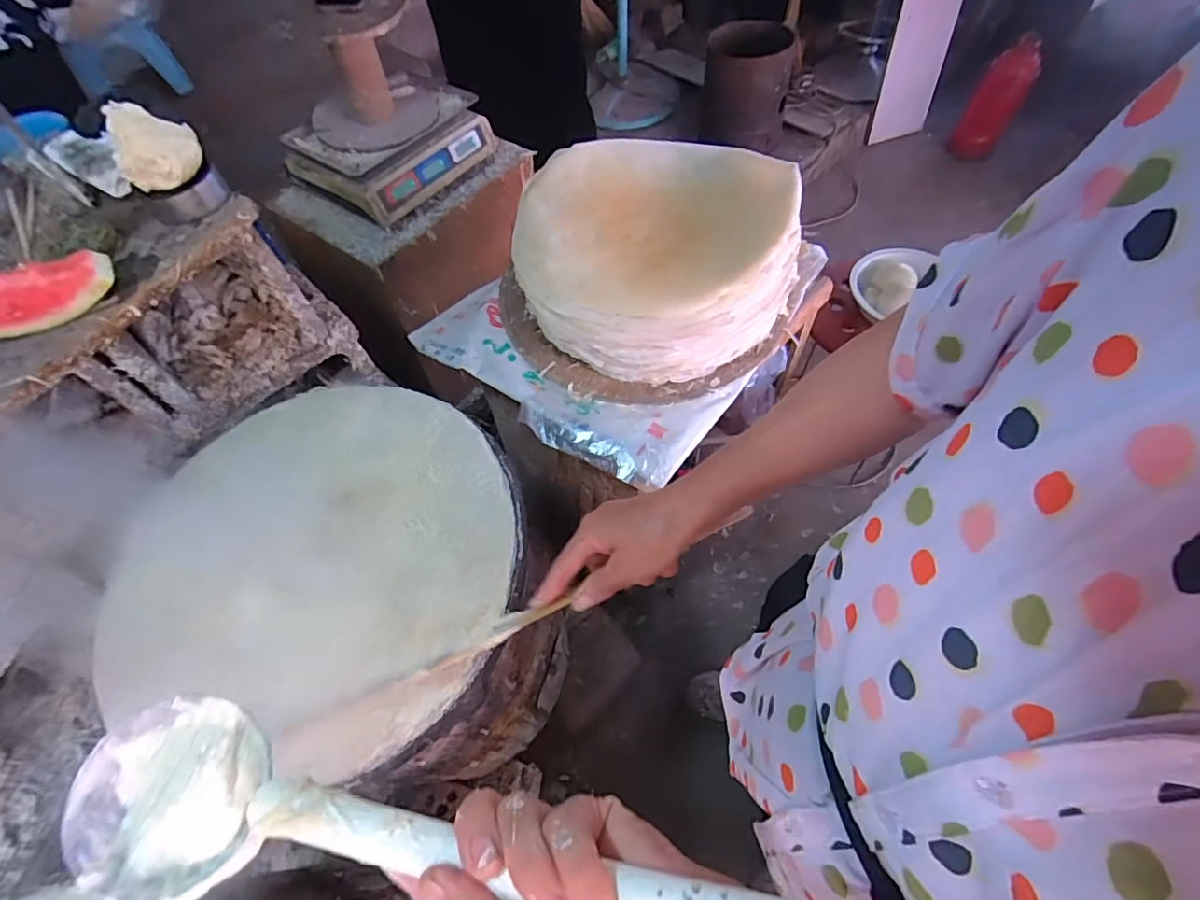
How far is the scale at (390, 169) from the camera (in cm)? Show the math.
Edges: (298, 179), (469, 94)
Actual span ≈ 38.8 cm
Span in pixels = √((469 − 298)² + (179 − 94)²) = 191 px
Focal length ≈ 550 px
Distance = focal length × actual span ÷ span in pixels = 550 × 38.8 ÷ 191 = 111.7 cm
